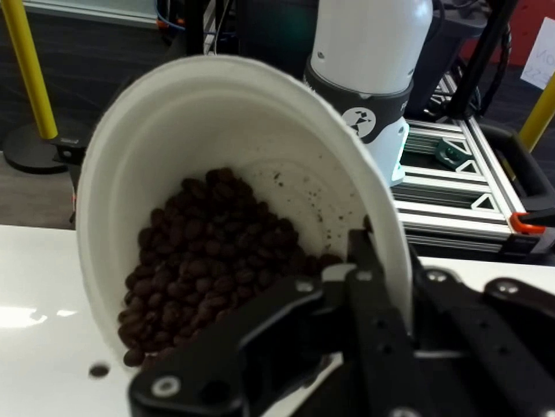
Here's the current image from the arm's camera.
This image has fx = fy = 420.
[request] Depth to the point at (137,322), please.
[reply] 195 millimetres
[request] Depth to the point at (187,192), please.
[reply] 214 millimetres
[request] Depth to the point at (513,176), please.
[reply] 631 millimetres
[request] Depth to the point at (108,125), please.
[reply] 181 millimetres
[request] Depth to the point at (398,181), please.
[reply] 546 millimetres
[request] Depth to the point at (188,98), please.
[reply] 175 millimetres
